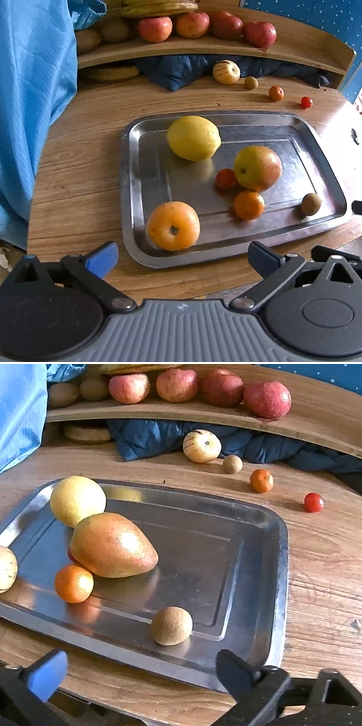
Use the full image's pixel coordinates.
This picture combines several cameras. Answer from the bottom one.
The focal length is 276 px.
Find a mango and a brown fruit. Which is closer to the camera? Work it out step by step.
Mango: pixel (112, 545), depth ~ 20.3 cm
Brown fruit: pixel (170, 625), depth ~ 18.1 cm
Compare the depths: 18.1 < 20.3
Answer: brown fruit
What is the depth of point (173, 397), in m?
0.336
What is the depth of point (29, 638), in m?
0.208
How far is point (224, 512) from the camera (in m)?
0.272
